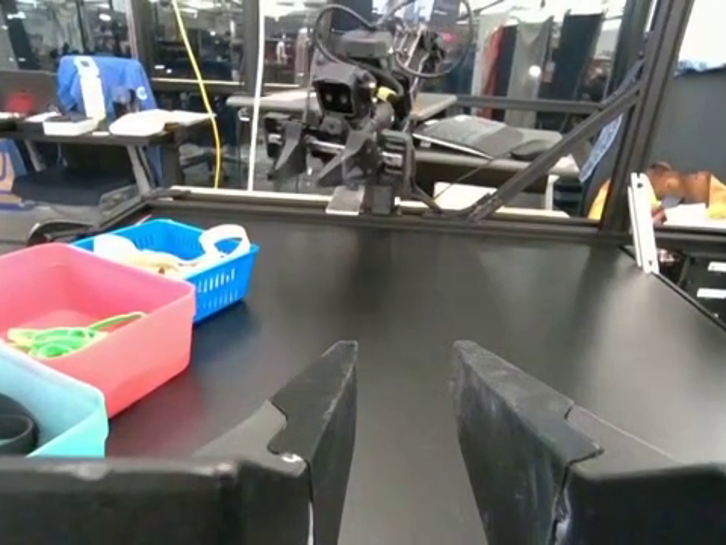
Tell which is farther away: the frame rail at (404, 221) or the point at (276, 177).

The frame rail at (404, 221).

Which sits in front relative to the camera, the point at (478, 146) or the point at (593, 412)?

The point at (593, 412).

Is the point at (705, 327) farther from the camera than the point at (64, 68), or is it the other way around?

The point at (64, 68).

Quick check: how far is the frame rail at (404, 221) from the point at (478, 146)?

0.363m.

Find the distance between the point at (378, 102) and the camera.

0.591m.

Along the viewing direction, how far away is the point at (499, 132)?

1.171m.

